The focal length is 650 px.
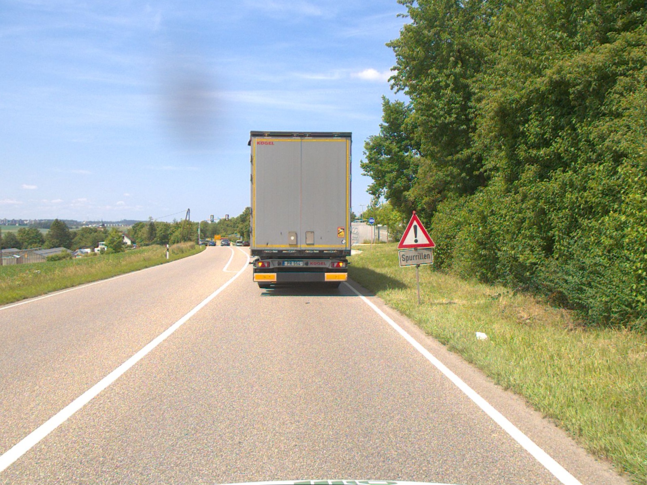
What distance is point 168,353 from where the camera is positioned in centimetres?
830

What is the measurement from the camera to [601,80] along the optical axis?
38.2 ft

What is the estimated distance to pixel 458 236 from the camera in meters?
22.6

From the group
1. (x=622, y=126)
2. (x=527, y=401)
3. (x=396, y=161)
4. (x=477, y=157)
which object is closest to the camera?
(x=527, y=401)

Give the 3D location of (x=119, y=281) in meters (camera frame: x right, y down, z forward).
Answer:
(-7.48, 1.35, 23.78)

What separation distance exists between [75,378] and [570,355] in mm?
5676

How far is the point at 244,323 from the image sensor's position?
1119cm

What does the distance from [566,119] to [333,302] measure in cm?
610

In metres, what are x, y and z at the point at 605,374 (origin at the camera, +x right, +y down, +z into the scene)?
(2.93, 1.30, 6.85)

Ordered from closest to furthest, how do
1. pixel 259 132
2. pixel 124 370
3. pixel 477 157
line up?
1. pixel 124 370
2. pixel 259 132
3. pixel 477 157

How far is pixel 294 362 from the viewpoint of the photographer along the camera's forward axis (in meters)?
7.77

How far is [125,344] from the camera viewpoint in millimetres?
9043

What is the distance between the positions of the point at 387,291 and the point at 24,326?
8.53 metres

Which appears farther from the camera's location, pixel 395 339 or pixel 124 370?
pixel 395 339

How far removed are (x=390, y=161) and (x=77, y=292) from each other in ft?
95.3

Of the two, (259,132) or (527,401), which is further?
(259,132)

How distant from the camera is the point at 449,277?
19.8m

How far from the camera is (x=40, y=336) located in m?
10.2

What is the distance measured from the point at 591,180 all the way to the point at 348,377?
6.78 metres

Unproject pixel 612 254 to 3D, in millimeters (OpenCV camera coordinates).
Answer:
(4710, 189, 10751)

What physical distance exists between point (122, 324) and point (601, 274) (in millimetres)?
8106

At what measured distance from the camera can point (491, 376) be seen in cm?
714

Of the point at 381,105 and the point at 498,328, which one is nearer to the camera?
the point at 498,328
